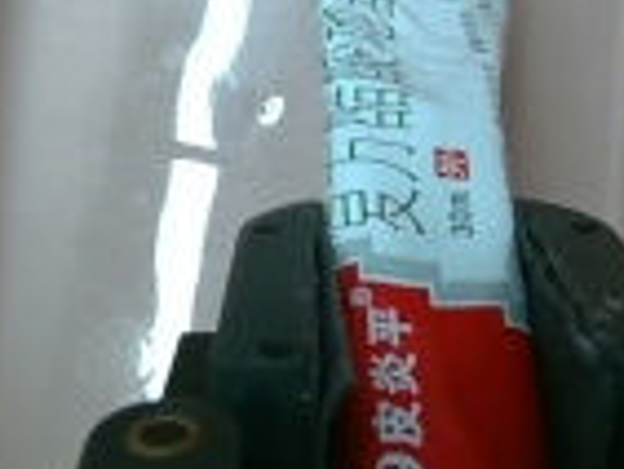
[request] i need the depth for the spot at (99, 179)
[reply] 7.5 inches.
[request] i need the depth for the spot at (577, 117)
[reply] 7.2 inches.
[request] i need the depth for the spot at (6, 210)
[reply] 7.5 inches.
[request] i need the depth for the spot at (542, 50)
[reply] 7.2 inches.
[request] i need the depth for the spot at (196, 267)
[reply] 7.4 inches.
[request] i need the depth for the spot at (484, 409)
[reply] 3.4 inches.
